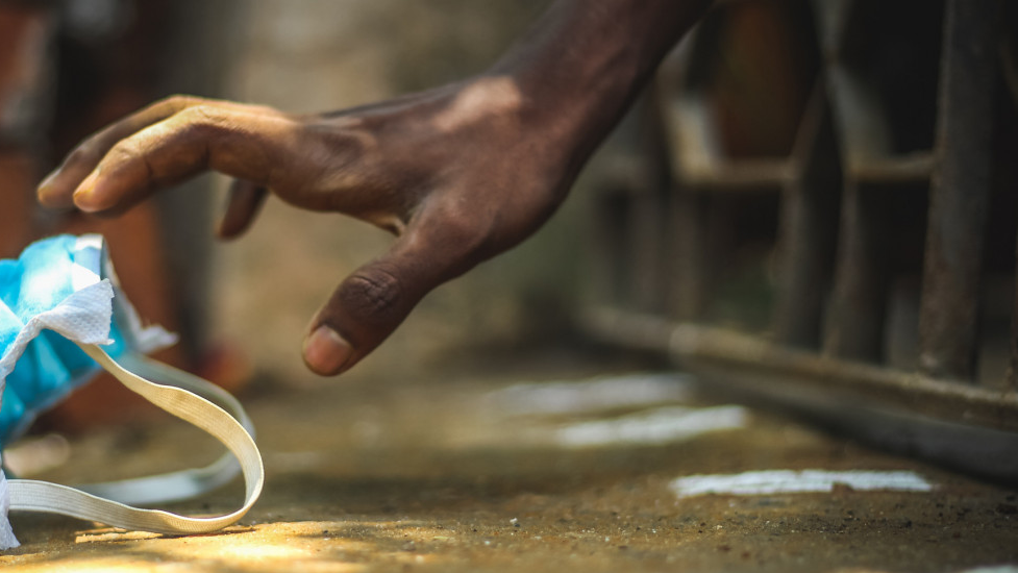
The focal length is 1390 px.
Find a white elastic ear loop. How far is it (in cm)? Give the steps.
Pixel: (147, 517)
Opposite edges: (11, 507), (249, 434)
Size in pixels = √((249 - 11)² + (507 - 434)²) = 249 px
Actual size ≈ 7.6 cm
Distance = focal length × actual size / size in pixels = 1390 × 7.6 / 249 = 42.4 cm
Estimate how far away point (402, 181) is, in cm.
47.6
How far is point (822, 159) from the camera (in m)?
0.592
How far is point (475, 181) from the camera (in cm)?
47.6
